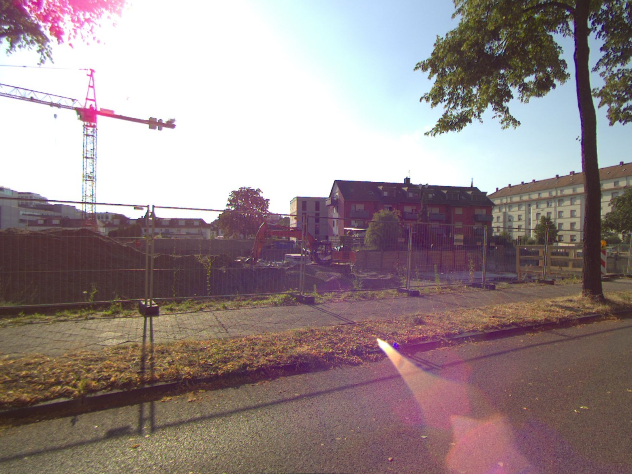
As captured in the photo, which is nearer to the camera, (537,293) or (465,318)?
(465,318)

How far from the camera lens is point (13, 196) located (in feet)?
21.1

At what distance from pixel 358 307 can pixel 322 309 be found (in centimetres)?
80

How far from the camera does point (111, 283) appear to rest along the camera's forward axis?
14.5 metres

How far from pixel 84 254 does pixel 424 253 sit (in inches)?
2041

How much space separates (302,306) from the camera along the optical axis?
8162 mm

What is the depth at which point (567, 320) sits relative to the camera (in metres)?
7.94

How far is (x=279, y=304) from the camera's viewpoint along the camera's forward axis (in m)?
8.33

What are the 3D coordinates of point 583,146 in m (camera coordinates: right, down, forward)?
(6.69, -2.18, 9.84)

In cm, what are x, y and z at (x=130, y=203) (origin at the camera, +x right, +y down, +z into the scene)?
(-351, -61, 731)

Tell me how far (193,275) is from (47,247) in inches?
218

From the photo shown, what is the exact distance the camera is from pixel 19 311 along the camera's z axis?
6.61 metres

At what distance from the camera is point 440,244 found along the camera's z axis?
64.2m

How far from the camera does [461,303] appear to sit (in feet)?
29.2

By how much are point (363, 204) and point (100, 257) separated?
208 feet

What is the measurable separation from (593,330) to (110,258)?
15.8 m

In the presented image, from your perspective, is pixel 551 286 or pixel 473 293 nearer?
pixel 473 293

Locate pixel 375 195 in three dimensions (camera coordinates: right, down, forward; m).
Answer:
(11.53, -7.74, 75.84)

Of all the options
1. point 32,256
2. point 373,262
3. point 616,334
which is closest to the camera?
point 616,334

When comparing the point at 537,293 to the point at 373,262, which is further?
the point at 373,262

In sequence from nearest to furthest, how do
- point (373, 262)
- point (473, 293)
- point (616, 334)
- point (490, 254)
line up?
point (616, 334) → point (473, 293) → point (373, 262) → point (490, 254)

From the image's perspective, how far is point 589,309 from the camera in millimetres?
8792

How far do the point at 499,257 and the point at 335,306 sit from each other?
70472mm
